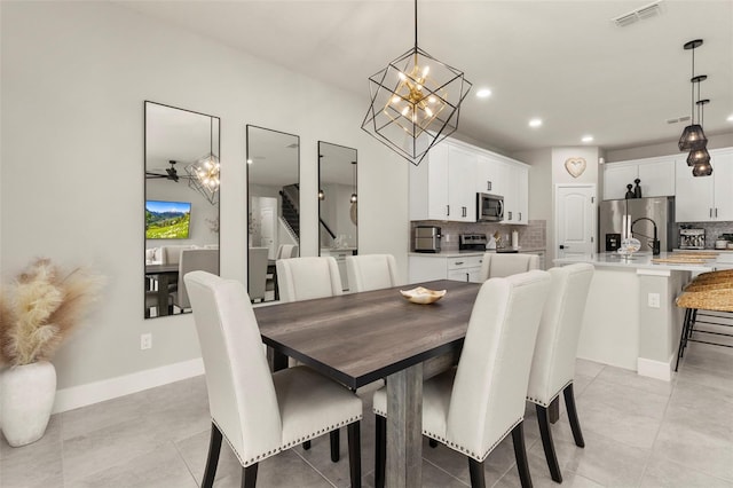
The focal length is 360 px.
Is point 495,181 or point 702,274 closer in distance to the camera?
point 702,274

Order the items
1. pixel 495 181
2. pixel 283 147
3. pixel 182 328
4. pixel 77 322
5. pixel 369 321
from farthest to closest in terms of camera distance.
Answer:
pixel 495 181
pixel 283 147
pixel 182 328
pixel 77 322
pixel 369 321

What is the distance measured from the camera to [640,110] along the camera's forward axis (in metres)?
4.45

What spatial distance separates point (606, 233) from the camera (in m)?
6.05

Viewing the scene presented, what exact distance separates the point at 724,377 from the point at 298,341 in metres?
3.35

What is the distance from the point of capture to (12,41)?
2111mm

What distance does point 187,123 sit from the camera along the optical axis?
2.78 m

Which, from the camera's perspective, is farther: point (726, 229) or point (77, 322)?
point (726, 229)

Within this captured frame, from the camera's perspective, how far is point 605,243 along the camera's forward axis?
6.10m

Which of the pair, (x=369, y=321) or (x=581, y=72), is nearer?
(x=369, y=321)

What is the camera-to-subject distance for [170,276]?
2.71 metres

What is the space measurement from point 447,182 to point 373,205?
1.16m

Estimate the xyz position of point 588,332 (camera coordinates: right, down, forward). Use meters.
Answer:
(1.92, 0.77, 3.08)

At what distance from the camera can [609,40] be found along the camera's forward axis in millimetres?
2887

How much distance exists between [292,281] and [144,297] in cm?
116

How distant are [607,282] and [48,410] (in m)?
3.94

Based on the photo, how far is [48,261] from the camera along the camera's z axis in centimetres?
213

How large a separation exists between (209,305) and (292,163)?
95.3 inches

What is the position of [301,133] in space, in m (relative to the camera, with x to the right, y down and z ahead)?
(-0.64, -1.09, 3.50)

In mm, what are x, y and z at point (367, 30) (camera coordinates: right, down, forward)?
(4, -1659, 2758)

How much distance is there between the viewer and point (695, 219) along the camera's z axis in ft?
18.1

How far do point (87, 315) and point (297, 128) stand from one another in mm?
2275

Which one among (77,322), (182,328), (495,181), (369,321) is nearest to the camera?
(369,321)
